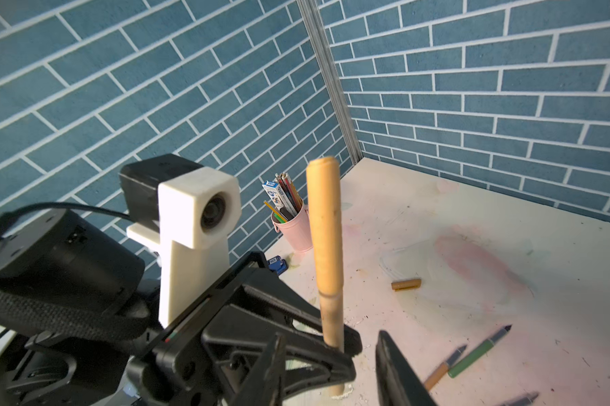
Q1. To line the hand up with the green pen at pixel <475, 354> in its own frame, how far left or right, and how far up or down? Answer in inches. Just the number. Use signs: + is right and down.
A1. [9.1, 9.9]

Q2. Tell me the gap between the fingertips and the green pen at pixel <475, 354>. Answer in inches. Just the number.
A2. 14.9

